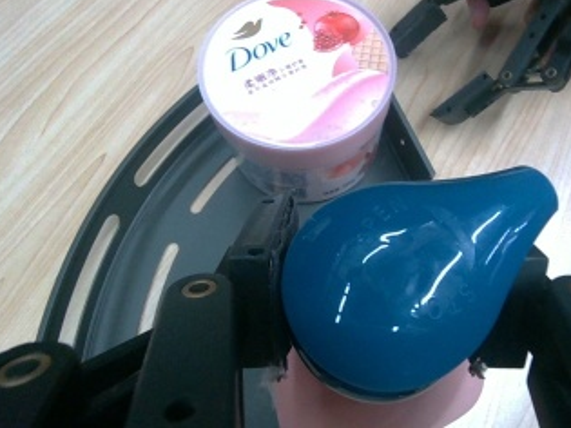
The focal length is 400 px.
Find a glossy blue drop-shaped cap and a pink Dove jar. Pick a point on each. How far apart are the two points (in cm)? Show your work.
Glossy blue drop-shaped cap: pixel (406, 252), depth ≈ 7.5 cm
Pink Dove jar: pixel (298, 60), depth ≈ 19.1 cm
Offset in the image plane ≈ 8.7 cm
Depth offset = 19.1 − 7.5 = 11.6 cm
Distance = √(offset in the image plane² + depth offset²) = √(8.7² + 11.6²) = 14.5 cm
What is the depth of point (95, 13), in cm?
29.5
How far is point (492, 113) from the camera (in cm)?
26.5
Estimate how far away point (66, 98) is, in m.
0.269
